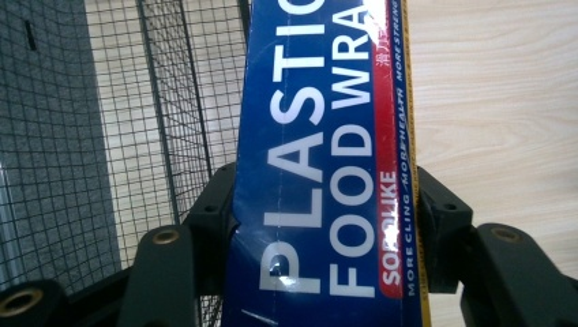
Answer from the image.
1. Is the spot at pixel column 265, row 47 or the spot at pixel column 530, row 52 the nearer one? Answer in JSON.
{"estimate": "spot at pixel column 265, row 47"}
2. Find a blue box and give the pixel. Answer in JSON.
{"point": [327, 169]}
